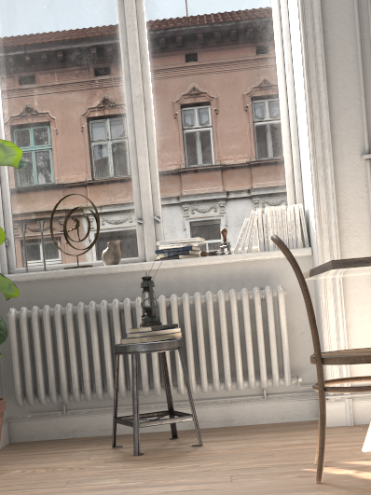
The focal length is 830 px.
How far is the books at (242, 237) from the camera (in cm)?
462.9
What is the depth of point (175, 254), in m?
4.631
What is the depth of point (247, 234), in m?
4.571
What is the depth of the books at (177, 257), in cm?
464.6
